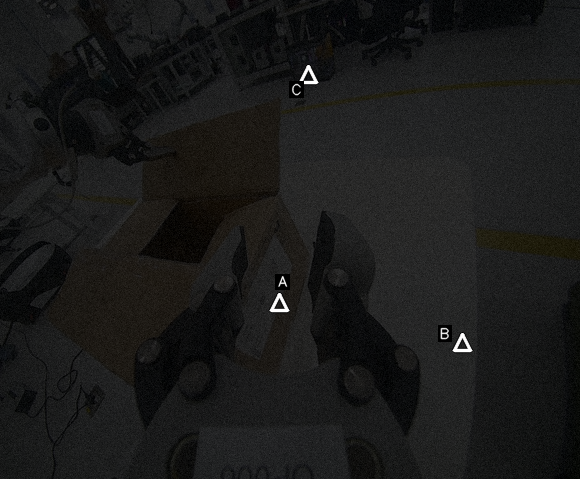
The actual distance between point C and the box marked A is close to 3.09 metres.
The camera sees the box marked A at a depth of 0.28 metres.
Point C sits 2.56 metres from the camera.
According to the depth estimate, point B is 0.24 metres from the camera.
